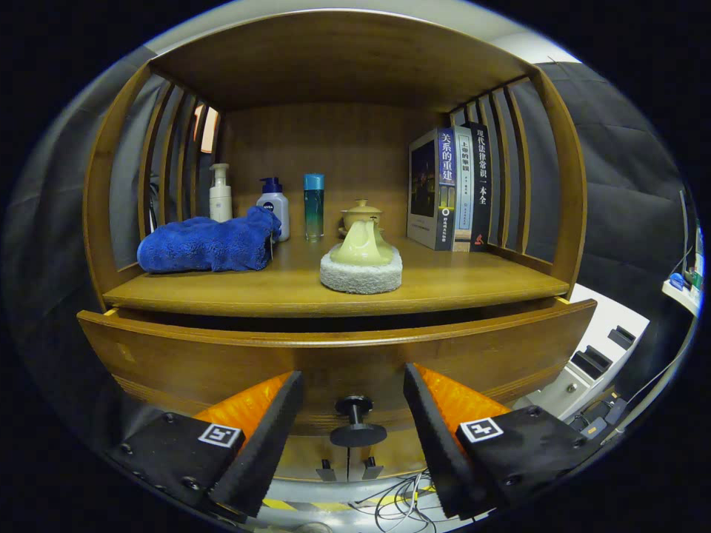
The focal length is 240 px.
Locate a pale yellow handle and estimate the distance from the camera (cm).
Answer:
(361,247), 20.6 cm

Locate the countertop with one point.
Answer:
[463,285]

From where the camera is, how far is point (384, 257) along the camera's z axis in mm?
214

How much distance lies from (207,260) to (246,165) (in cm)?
34.2

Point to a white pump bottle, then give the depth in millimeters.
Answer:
(220, 194), 398 millimeters

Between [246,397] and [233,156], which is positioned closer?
[246,397]

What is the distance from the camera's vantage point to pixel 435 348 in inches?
5.34

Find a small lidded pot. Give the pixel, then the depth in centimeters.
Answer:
(361,215), 43.8 centimeters

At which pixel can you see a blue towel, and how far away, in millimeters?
(207,244), 228 millimeters

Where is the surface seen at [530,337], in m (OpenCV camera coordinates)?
(0.140, 0.063, 0.148)

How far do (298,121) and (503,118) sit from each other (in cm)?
42.2

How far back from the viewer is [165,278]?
22.2cm

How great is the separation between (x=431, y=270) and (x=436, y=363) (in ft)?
0.502

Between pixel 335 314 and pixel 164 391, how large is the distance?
6.74 inches

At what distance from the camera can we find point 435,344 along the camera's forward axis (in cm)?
13.5

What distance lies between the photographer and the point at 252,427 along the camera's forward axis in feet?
0.234

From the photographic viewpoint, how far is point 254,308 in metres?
0.175

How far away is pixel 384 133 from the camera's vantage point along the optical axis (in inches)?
18.63

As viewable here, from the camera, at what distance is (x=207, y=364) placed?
0.122 m

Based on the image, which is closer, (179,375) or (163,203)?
(179,375)

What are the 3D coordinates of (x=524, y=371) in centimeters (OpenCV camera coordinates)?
(15.5, 10.6, 16.0)

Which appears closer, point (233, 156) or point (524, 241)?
point (524, 241)

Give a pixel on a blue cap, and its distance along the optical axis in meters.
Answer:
[270, 186], 0.419 meters
